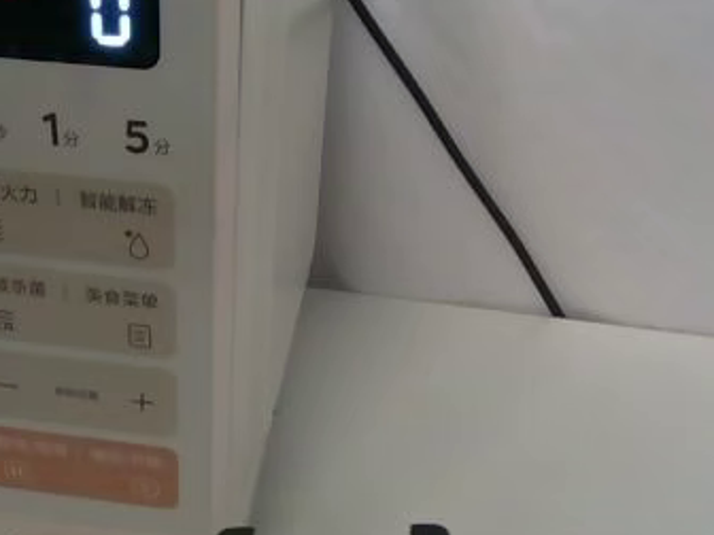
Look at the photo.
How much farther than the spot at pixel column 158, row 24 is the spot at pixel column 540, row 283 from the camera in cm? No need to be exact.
35 centimetres.
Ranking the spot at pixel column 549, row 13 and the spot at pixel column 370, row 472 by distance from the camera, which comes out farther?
The spot at pixel column 549, row 13.
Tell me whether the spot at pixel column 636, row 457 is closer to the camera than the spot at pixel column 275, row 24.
Nope.
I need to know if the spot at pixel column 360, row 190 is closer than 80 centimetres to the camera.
Yep.
